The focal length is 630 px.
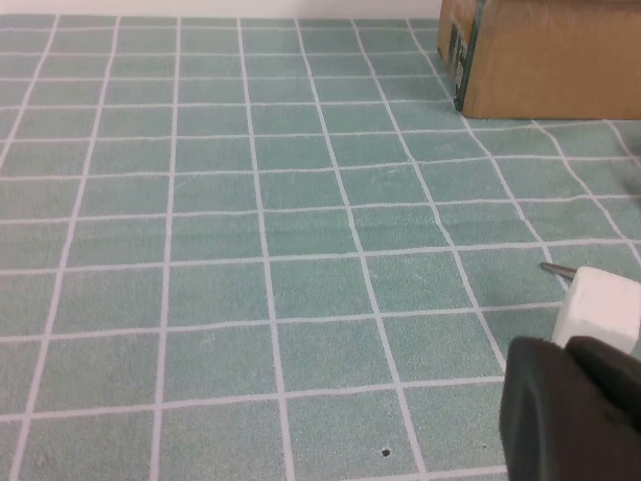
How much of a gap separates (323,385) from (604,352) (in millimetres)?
173

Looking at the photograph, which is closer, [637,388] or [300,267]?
[637,388]

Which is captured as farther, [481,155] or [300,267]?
[481,155]

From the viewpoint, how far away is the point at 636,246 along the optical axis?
342 millimetres

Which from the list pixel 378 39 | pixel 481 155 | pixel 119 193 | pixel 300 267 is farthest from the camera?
pixel 378 39

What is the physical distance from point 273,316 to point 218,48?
0.295 meters

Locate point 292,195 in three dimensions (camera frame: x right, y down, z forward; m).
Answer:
(-0.016, -0.026, 0.365)

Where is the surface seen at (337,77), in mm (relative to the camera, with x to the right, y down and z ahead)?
(13, -122, 481)

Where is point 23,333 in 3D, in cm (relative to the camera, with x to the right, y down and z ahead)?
(-12.9, 4.0, 27.7)

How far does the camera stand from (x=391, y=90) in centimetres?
47.0

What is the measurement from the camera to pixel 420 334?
0.288 metres

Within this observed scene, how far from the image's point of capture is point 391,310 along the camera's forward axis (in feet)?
0.980

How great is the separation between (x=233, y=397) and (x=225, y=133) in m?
0.208

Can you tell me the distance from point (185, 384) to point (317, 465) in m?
0.065

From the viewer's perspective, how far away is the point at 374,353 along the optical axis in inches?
10.93

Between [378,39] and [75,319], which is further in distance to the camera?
[378,39]

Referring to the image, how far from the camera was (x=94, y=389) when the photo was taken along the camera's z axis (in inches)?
10.10

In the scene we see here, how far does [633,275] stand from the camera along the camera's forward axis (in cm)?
32.5

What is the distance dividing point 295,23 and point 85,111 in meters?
0.214

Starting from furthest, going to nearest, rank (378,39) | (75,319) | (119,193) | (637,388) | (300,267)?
(378,39) → (119,193) → (300,267) → (75,319) → (637,388)

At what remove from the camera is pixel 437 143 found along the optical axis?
1.360ft

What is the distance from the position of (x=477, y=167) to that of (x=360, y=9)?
24.3 centimetres

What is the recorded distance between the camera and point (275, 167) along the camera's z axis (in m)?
0.385
